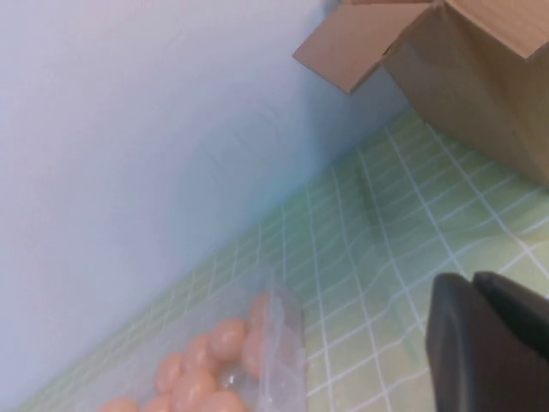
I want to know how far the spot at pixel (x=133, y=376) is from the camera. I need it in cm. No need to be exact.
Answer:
61 centimetres
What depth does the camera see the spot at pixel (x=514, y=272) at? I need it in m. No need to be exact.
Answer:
0.37 metres
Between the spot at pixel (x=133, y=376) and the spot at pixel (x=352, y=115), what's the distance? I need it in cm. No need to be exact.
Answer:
45 centimetres
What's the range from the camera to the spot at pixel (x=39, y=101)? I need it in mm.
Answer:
691 millimetres
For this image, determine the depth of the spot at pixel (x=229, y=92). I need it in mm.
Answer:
704 millimetres
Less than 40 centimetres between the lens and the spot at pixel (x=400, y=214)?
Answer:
no
